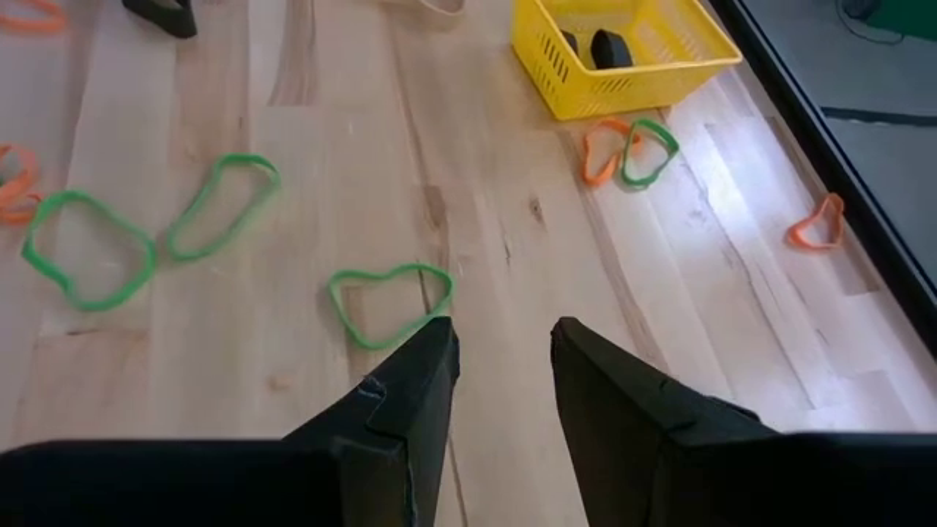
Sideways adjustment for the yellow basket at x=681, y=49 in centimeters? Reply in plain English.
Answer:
Best guess: 16.6 cm right.
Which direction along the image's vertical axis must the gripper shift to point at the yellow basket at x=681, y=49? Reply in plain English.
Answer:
Up in the wrist-cam view.
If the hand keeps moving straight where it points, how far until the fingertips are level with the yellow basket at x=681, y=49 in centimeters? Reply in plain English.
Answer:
Estimated 33.0 cm.
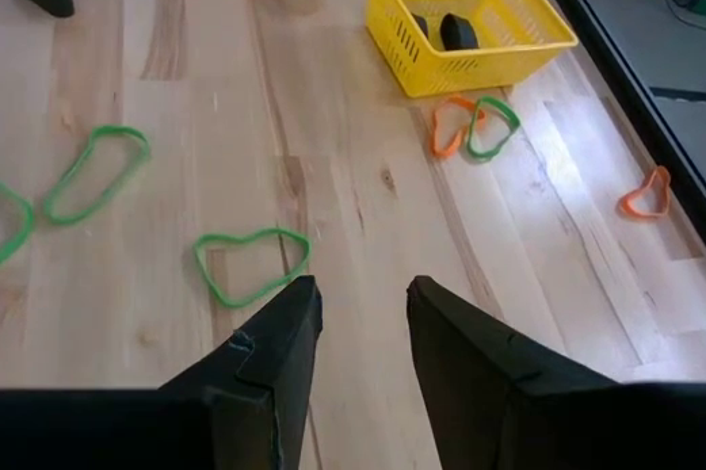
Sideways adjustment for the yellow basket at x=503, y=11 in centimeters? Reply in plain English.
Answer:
Best guess: 15.1 cm right.
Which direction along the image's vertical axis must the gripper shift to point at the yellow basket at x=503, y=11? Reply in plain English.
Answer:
Up in the wrist-cam view.
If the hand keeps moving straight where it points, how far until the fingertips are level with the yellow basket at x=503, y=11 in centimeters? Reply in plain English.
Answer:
Estimated 35.3 cm.
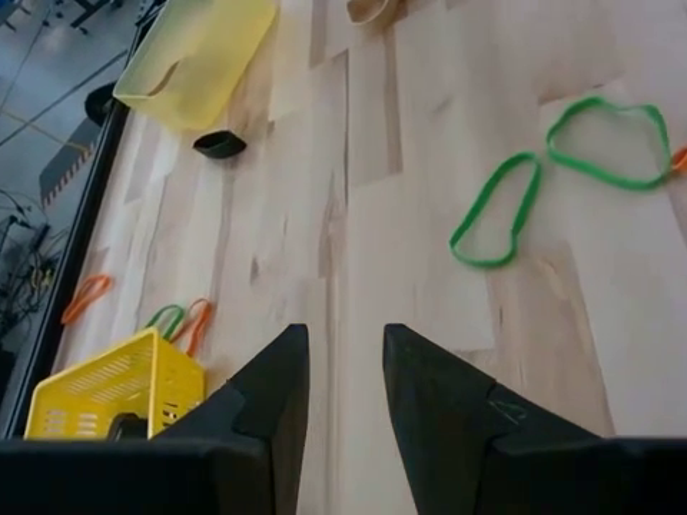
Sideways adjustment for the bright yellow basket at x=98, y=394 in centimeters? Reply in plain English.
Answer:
Best guess: 17.9 cm left.
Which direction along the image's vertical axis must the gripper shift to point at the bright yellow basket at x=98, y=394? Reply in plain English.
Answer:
Down in the wrist-cam view.
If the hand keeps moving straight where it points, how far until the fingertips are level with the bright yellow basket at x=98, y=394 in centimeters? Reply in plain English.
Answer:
Estimated 21.9 cm.
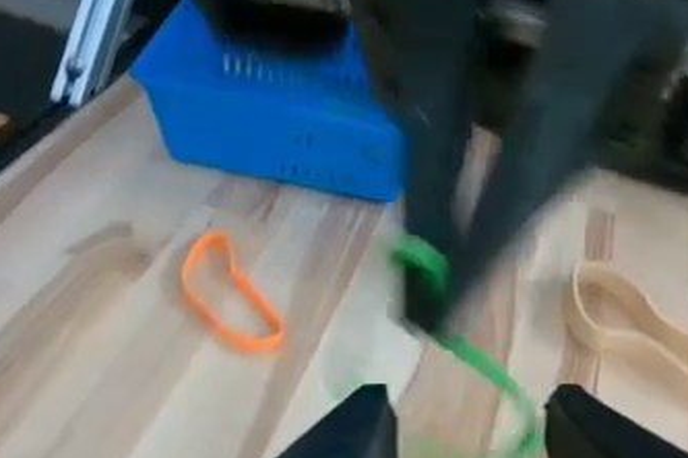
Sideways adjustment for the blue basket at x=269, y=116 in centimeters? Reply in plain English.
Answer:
Best guess: 8.5 cm left.
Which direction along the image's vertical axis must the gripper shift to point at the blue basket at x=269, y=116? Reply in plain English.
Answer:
Up in the wrist-cam view.
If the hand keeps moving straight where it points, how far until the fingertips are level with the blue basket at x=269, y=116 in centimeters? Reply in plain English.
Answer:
Estimated 25.1 cm.
